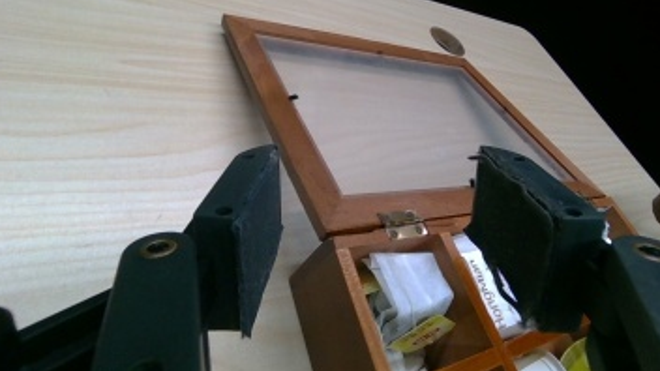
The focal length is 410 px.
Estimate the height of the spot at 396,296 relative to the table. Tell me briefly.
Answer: Its height is 4.8 centimetres.
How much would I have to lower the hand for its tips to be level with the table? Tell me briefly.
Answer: The tips are 11.4 centimetres up.
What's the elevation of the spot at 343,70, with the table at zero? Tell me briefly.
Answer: Its height is 0.0 centimetres.
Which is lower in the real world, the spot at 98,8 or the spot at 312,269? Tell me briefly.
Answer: It's the spot at 98,8.
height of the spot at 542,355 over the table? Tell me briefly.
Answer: It's 4.4 centimetres up.
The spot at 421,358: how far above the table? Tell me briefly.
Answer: It's 1.6 centimetres up.
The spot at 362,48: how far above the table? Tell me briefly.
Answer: Its height is 1.6 centimetres.
